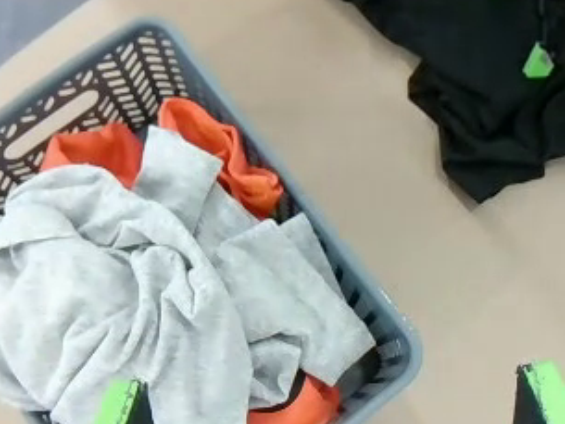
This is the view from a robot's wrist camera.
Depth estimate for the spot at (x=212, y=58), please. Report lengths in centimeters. 58.1 cm
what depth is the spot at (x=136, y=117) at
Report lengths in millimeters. 542 mm
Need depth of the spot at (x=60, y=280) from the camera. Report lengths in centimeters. 35.4 cm
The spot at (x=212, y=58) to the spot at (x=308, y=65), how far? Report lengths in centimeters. 8.6 cm
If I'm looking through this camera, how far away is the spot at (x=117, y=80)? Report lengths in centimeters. 48.7 cm
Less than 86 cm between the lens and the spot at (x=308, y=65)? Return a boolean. True
